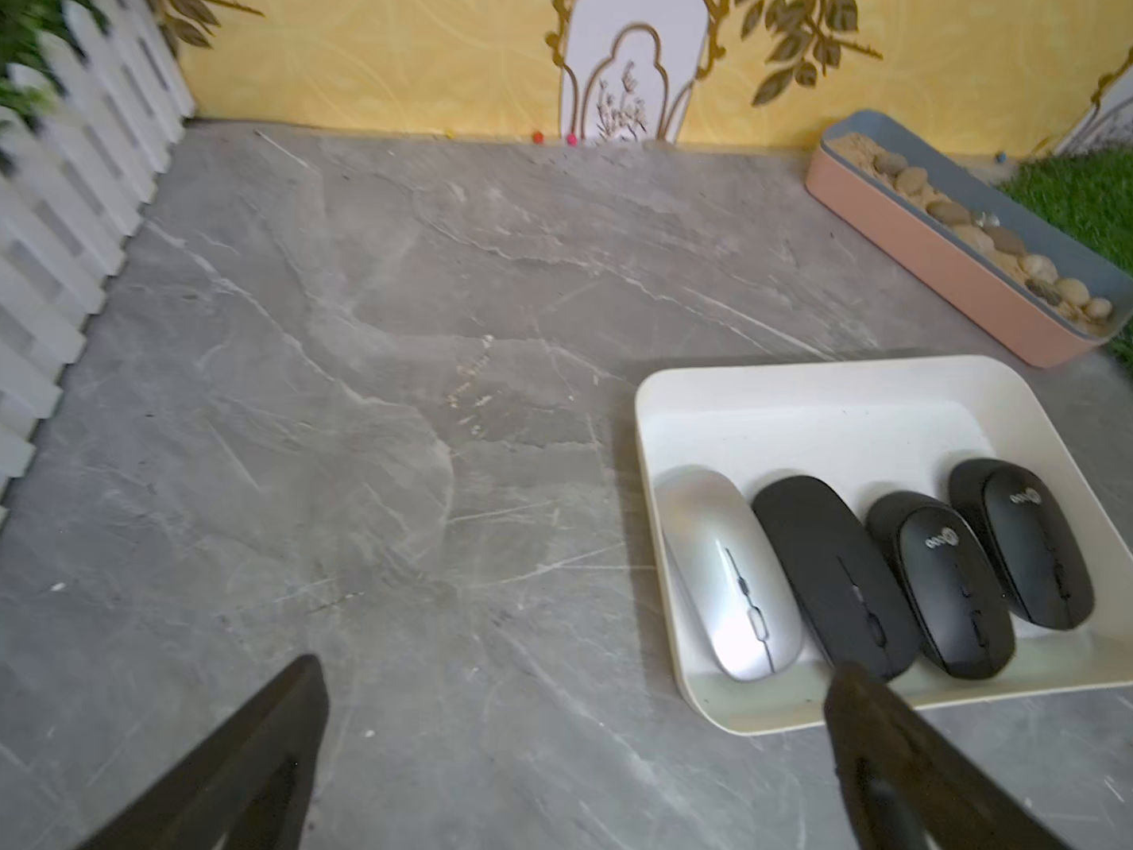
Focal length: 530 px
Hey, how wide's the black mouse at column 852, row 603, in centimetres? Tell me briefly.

In reality, the black mouse at column 852, row 603 is 5.6 centimetres wide.

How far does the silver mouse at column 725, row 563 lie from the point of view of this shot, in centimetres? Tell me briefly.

The depth of the silver mouse at column 725, row 563 is 29.8 centimetres.

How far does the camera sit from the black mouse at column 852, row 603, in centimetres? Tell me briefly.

The black mouse at column 852, row 603 sits 29.3 centimetres from the camera.

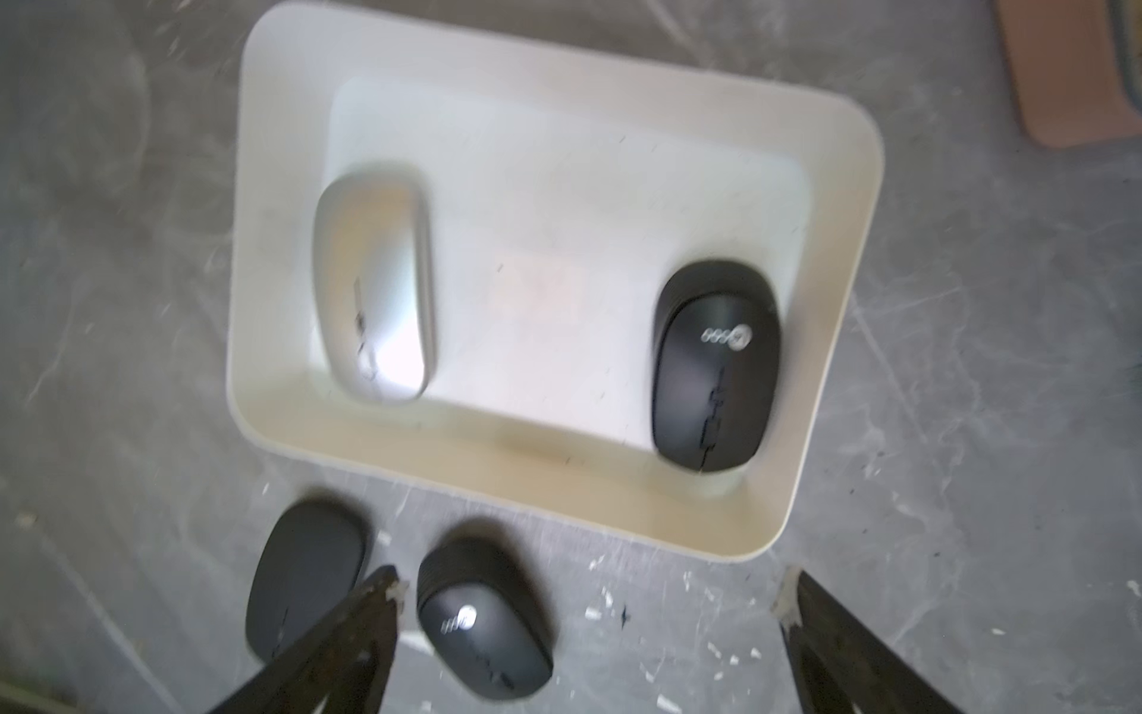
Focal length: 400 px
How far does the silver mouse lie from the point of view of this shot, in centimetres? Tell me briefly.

The depth of the silver mouse is 20.3 centimetres.

